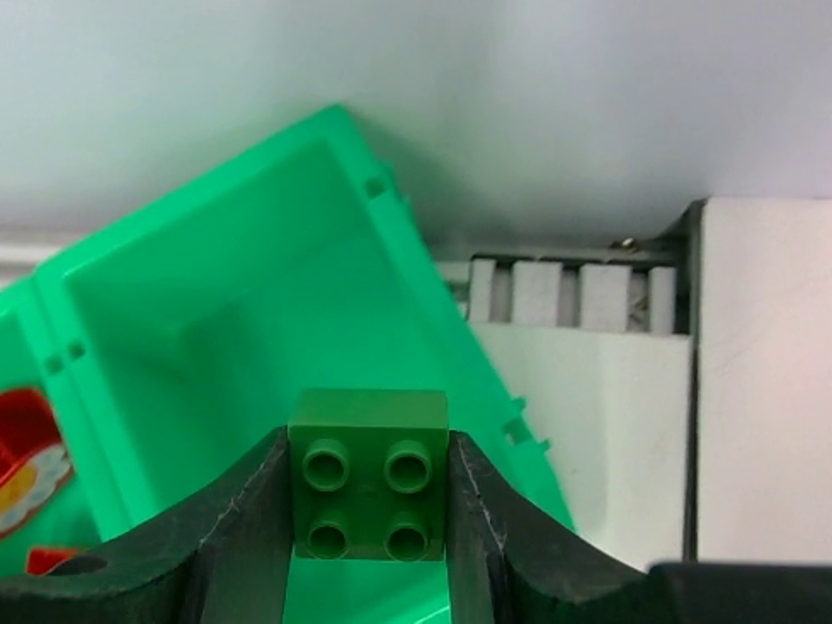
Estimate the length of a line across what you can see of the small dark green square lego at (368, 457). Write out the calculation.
True span ≈ 3.5 cm
Edge pixels: (366, 557), (370, 389)
Apparent span = sqrt((370 - 366)^2 + (557 - 389)^2) = 168 px
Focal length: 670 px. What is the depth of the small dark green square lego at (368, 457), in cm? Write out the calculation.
Distance = focal length * true span / apparent span = 670 * 3.5 / 168 = 14.0 cm
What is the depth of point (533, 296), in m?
0.30
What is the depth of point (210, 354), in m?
0.29
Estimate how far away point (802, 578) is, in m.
0.03
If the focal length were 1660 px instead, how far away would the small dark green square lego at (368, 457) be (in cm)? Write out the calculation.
Distance = focal length * true span / apparent span = 1660 * 3.5 / 168 = 34.6 cm
